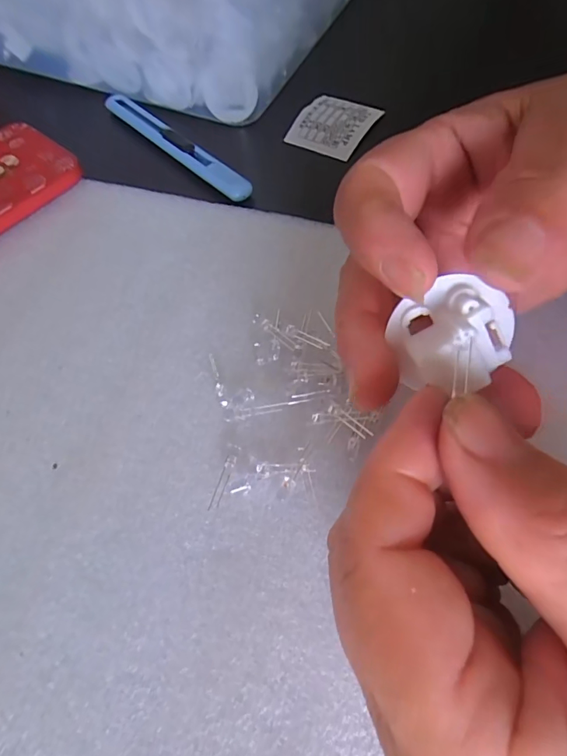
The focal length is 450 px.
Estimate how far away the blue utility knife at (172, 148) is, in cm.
27.0
